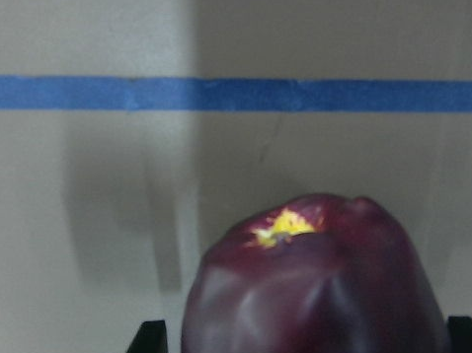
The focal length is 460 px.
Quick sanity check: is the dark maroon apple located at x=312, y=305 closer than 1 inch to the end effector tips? no
